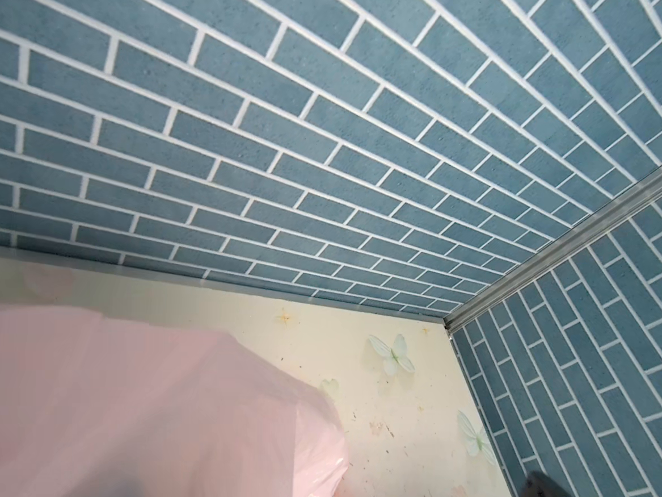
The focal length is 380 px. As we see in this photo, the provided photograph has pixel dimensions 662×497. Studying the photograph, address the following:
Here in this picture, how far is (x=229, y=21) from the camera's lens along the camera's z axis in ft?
1.163

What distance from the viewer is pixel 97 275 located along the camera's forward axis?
0.515 meters

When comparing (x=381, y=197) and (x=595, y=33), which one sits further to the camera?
(x=381, y=197)

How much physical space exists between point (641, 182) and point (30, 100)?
92.7 cm

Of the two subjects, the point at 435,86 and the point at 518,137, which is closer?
the point at 435,86

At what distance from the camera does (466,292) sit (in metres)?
0.917

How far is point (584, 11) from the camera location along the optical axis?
427 millimetres

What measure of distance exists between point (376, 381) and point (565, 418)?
404 millimetres

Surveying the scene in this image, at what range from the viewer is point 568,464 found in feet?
2.406

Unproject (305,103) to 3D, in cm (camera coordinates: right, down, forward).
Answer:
(-2.9, -14.9, 43.4)

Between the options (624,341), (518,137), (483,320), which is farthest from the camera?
(483,320)

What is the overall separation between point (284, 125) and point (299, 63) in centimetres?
7.1

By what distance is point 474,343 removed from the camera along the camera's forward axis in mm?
948

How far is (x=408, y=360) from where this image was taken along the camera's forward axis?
78.5cm

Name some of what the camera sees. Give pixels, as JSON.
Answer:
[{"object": "film", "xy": [36, 429]}]

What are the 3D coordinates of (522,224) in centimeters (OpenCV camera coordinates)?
(37.0, -4.0, 73.9)

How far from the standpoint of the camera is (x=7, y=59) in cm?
33.8

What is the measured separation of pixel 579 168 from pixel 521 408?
0.490 m
